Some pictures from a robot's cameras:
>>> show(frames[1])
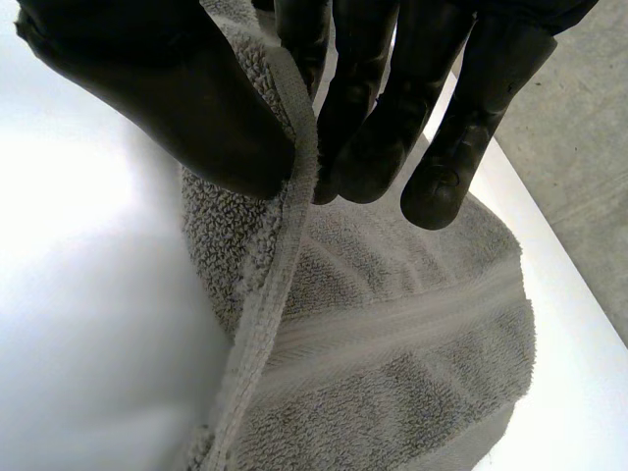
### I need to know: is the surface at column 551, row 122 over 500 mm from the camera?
yes

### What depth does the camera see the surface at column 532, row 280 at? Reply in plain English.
From the lens, the surface at column 532, row 280 is about 463 mm away.

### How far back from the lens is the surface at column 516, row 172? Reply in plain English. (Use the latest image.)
The z-distance from the camera to the surface at column 516, row 172 is 644 mm.

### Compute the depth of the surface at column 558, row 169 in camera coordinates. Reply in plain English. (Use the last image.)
Looking through the camera, the surface at column 558, row 169 is about 601 mm away.

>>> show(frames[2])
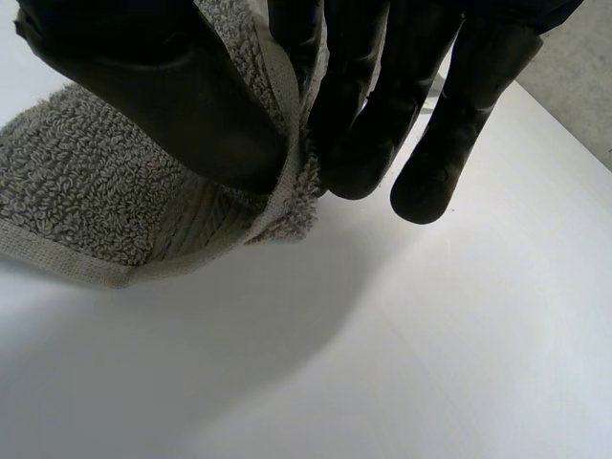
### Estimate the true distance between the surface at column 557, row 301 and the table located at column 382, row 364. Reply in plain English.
The surface at column 557, row 301 and the table located at column 382, row 364 sit about 180 mm from each other.

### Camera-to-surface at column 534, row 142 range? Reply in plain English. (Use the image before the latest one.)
Seen from the camera, the surface at column 534, row 142 lies at a depth of 630 mm.

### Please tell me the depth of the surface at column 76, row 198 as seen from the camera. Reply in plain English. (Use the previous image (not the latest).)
Relative to the camera, the surface at column 76, row 198 sits at a depth of 174 mm.

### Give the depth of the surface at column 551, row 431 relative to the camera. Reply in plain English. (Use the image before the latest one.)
The depth of the surface at column 551, row 431 is 307 mm.

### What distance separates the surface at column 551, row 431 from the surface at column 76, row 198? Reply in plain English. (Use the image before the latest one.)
The surface at column 76, row 198 lies at a distance from the surface at column 551, row 431 of about 371 mm.

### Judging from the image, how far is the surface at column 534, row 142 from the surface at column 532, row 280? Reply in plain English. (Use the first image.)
The segment joining the surface at column 534, row 142 and the surface at column 532, row 280 has a length of 283 mm.

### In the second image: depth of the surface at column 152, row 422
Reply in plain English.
The camera is separated from the surface at column 152, row 422 by 145 mm.

